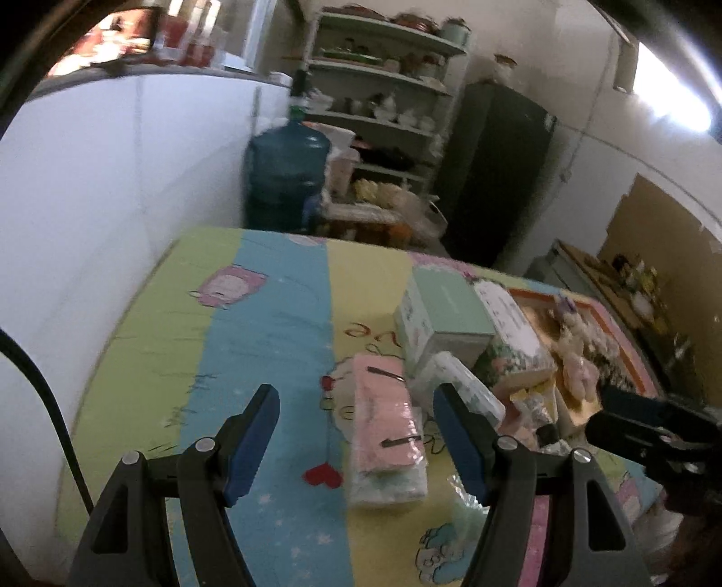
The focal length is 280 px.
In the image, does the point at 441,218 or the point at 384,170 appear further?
the point at 384,170

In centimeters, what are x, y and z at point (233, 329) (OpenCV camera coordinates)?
(-12.4, 1.4, 25.5)

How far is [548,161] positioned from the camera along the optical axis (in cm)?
151.9

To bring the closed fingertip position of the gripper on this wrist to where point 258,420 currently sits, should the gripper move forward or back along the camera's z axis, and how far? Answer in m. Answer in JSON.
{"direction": "back", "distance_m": 0.040}

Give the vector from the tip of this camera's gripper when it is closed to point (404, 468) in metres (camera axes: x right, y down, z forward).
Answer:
(0.030, 0.063, 0.027)

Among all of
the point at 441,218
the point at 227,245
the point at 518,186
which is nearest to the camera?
the point at 227,245

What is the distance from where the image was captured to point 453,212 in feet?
5.766

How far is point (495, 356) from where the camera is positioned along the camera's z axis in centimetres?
23.2

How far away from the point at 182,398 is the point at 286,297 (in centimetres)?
15.6

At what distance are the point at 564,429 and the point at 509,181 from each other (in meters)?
1.926

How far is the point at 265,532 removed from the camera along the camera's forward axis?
13.7 centimetres

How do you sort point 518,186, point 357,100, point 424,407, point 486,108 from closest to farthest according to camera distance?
point 424,407 < point 486,108 < point 357,100 < point 518,186

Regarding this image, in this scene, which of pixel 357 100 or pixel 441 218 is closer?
pixel 441 218

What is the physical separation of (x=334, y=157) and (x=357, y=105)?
76.1 cm

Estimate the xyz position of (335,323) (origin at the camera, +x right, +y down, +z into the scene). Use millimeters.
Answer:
(-24, 8, 288)

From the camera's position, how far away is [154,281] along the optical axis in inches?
10.96

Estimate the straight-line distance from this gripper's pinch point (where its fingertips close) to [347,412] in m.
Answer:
0.099

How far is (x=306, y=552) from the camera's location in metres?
0.132

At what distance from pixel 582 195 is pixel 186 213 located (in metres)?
2.125

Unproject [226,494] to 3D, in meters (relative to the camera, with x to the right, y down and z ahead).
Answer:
(-0.035, 0.048, 0.057)

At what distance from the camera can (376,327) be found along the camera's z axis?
297mm

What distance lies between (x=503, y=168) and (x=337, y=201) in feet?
4.004

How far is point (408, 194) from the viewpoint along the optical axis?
1.092 m

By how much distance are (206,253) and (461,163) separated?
6.038ft

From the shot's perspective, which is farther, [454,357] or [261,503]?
[454,357]

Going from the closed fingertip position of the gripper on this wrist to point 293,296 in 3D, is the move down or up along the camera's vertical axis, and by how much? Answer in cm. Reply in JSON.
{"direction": "up", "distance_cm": 5.6}

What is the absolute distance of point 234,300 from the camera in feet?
0.930
